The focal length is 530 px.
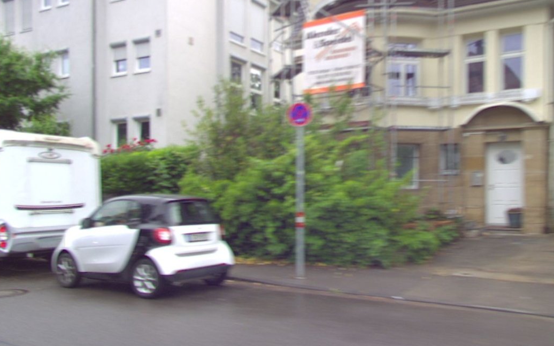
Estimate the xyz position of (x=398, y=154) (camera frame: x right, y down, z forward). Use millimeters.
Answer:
(3597, -520, 15572)

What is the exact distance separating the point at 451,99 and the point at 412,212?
5.84 m

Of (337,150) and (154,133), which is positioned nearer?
(337,150)

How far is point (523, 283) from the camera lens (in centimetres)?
801

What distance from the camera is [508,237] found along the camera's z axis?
42.9ft

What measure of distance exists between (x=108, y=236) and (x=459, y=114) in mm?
10632

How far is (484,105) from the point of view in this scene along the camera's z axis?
46.3 ft

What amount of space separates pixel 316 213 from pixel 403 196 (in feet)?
6.58

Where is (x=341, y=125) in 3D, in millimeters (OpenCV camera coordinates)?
(1546, -1077, 12661)

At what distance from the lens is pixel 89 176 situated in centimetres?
1156

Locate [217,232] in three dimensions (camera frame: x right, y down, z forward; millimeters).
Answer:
(-961, 951, 8764)

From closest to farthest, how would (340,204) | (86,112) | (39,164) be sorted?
(340,204) → (39,164) → (86,112)

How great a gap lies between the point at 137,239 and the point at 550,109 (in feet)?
36.9

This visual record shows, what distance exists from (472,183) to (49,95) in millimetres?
17044

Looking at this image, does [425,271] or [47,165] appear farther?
[47,165]

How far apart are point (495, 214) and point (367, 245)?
652 cm

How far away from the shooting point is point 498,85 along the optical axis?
48.1ft

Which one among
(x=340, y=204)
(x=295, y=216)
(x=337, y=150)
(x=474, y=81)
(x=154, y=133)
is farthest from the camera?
(x=154, y=133)

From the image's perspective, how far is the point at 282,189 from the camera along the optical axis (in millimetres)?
10582

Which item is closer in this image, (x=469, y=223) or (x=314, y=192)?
(x=314, y=192)

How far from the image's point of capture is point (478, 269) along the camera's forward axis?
9.24 meters

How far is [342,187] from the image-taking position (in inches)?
400

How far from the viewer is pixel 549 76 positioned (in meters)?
13.8
